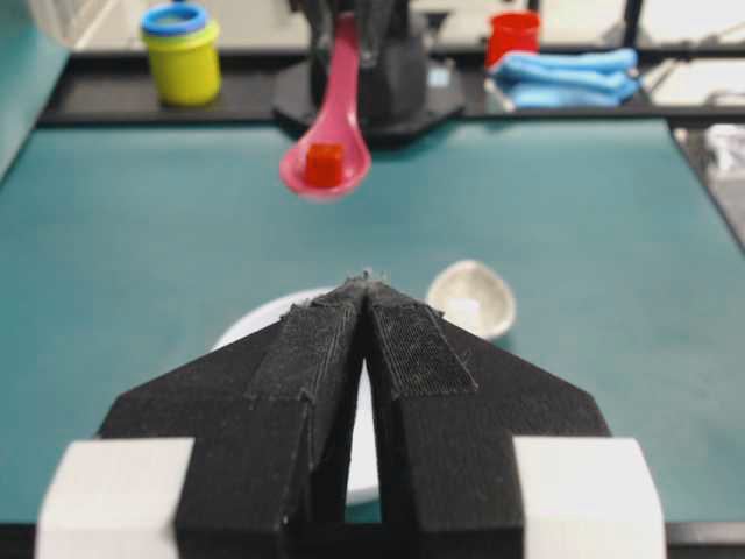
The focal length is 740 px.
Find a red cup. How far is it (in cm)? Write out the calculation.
Location: (513, 35)
Edge pixels: (490, 38), (538, 38)
Span in pixels = 538 − 490 = 48 px
Real span ≈ 5.7 cm
Depth = focal length × real span / span in pixels = 740 × 5.7 / 48 = 87.9 cm
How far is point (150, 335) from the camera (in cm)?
53.3
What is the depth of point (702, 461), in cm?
44.8
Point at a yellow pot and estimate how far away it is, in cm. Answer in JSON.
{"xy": [182, 52], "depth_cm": 78.8}
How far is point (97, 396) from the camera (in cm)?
48.8
